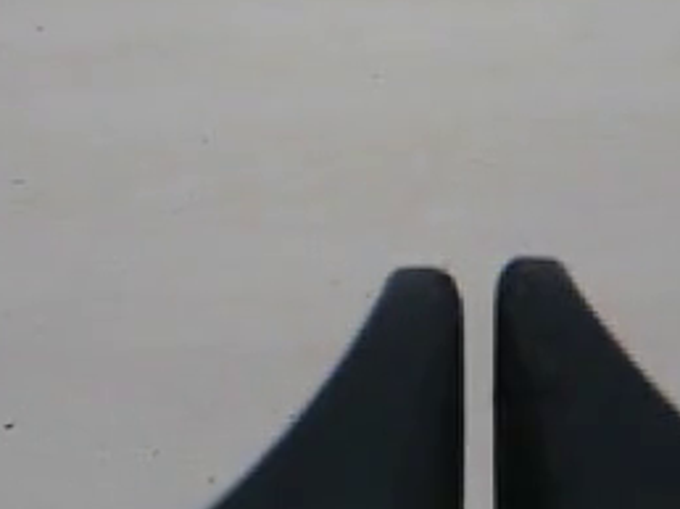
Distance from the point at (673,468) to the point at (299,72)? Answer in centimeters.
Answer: 40.4 centimeters
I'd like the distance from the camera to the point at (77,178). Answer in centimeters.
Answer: 43.0 centimeters
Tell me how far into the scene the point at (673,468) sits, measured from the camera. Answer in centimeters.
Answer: 8.1 centimeters
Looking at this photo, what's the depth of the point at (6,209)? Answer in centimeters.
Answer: 41.8 centimeters
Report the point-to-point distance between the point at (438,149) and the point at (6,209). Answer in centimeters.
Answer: 14.2 centimeters
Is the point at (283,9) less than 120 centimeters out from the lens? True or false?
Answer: True
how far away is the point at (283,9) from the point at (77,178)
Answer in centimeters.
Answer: 12.1 centimeters
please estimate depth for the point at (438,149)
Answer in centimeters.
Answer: 44.4 centimeters
